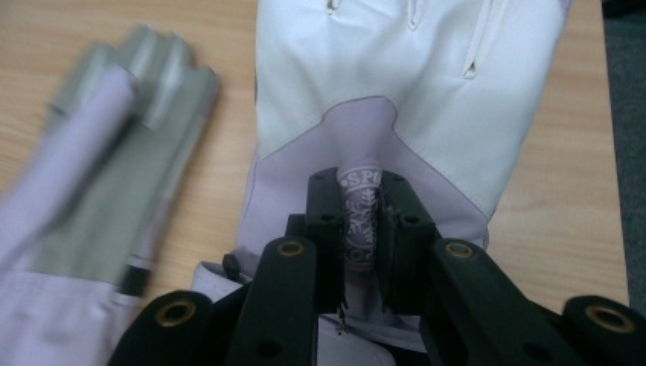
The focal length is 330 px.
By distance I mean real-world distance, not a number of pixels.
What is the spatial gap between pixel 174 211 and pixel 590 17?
337 millimetres

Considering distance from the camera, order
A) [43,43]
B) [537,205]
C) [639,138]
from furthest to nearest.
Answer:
1. [639,138]
2. [43,43]
3. [537,205]

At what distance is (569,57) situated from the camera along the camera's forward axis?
240mm

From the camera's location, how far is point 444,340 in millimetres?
66

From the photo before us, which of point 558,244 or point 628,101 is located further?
point 628,101

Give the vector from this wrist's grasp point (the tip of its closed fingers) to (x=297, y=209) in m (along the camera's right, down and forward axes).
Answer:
(-0.018, 0.004, 0.017)

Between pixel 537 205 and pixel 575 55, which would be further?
pixel 575 55

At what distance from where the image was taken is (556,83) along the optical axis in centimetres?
23.3

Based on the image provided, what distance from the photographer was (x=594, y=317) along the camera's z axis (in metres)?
0.05

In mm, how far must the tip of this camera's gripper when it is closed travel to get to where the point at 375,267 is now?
27

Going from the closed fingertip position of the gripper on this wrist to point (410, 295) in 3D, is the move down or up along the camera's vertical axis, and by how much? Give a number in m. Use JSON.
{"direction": "down", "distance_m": 0.020}

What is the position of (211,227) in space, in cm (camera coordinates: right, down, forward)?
(-7.2, 2.9, 21.5)

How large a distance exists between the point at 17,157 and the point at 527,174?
363 millimetres

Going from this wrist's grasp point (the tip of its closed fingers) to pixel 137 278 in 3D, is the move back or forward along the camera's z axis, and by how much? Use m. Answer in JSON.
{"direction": "forward", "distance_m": 0.075}

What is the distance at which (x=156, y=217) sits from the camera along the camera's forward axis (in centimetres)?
20.0

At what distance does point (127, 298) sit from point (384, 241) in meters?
0.17

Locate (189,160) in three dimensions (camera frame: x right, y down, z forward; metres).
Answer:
(-0.094, -0.015, 0.233)

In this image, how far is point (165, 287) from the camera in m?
0.20

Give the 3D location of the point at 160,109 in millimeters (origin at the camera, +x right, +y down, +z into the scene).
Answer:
(-109, -49, 222)

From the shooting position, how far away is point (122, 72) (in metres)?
0.20

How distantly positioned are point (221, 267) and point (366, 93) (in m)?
0.15

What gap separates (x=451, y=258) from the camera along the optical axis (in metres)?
0.07

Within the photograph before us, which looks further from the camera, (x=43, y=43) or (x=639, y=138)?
(x=639, y=138)

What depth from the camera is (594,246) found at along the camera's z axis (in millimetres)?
193

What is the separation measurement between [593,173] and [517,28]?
0.533 ft

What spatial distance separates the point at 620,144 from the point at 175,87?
1.10m

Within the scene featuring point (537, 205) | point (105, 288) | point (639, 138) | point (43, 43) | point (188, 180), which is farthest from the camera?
point (639, 138)
